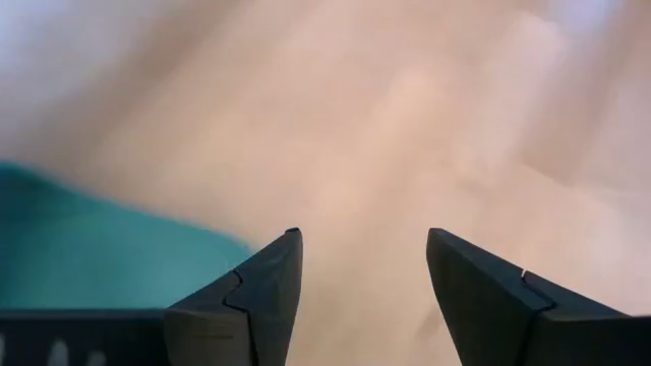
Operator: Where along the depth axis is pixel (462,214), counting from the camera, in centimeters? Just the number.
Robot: 21.6
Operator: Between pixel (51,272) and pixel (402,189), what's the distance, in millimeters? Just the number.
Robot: 220
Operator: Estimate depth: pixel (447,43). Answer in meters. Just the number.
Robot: 0.264
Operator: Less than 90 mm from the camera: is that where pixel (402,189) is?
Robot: No.
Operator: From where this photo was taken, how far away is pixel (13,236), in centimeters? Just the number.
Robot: 19.8
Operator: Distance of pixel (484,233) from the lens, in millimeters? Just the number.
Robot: 213
